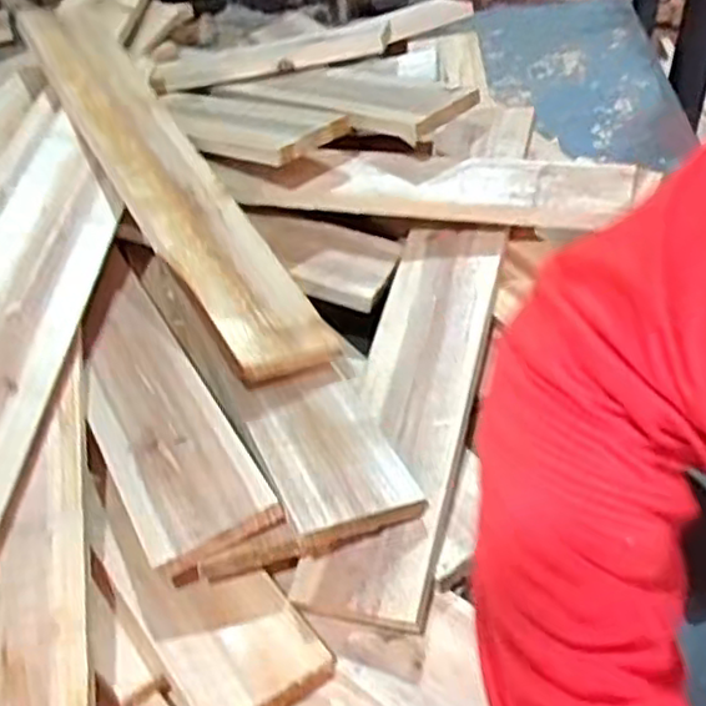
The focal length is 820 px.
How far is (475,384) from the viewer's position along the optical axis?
56.3 centimetres

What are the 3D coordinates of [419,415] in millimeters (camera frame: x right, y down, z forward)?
(44, 42, 543)

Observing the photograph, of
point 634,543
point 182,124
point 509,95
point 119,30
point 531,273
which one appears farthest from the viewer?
point 509,95

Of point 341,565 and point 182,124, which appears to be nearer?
point 341,565

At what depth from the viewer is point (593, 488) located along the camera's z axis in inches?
11.46

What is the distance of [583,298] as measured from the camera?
29.0 cm

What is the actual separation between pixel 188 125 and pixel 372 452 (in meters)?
0.386

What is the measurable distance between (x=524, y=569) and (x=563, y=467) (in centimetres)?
3.9

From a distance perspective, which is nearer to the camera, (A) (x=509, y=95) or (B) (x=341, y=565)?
(B) (x=341, y=565)

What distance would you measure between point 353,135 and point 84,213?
239 mm

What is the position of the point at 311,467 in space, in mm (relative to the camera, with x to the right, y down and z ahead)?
(-25, 69, 497)

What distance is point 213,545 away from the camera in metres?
0.463

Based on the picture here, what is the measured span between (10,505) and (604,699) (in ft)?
1.168

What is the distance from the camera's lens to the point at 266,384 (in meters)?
0.544

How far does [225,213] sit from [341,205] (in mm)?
96

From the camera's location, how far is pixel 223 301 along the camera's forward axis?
55.6cm

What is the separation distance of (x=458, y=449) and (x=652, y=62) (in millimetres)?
672

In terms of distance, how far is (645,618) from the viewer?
0.286m

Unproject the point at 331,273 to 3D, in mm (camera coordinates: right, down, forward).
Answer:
(-17, -62, 644)

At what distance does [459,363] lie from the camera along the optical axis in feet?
1.867

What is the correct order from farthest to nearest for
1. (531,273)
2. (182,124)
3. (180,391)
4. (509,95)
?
(509,95)
(182,124)
(531,273)
(180,391)

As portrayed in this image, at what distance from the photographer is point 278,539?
478 mm

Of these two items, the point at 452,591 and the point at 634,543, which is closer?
the point at 634,543
